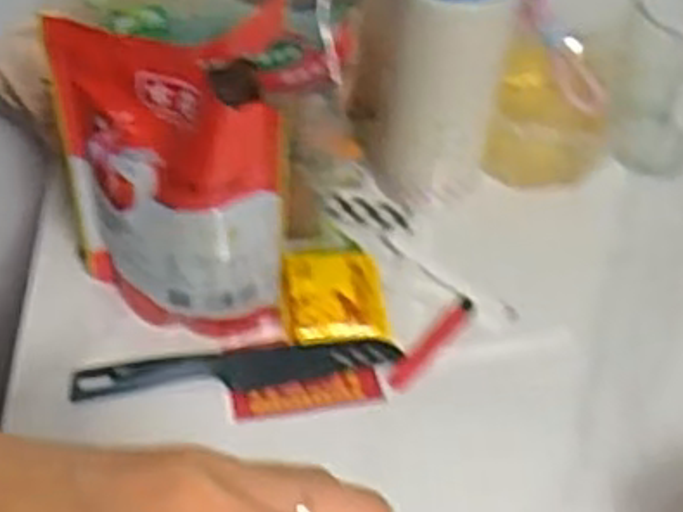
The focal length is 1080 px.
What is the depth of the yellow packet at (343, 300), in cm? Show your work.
Endpoints: (282, 294), (384, 294)
True size ≈ 6.4 cm
Apparent size = 384 - 282 = 102 px
Distance = focal length × true size / apparent size = 1080 × 6.4 / 102 = 67.8 cm
